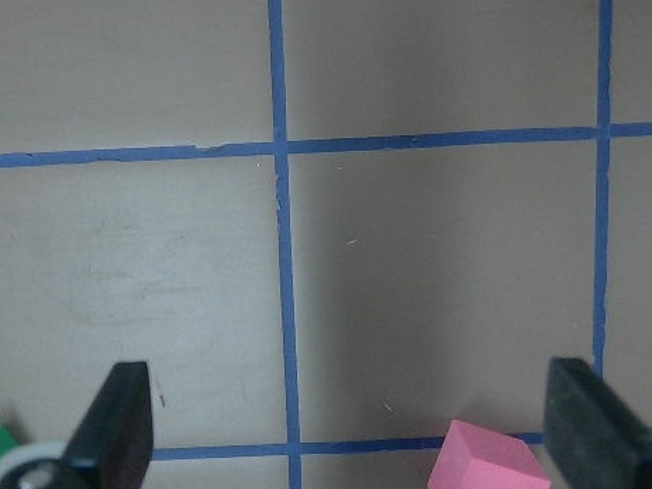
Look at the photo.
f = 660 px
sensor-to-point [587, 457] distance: 127 millimeters.
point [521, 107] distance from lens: 484 millimeters.
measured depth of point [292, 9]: 465 millimeters.
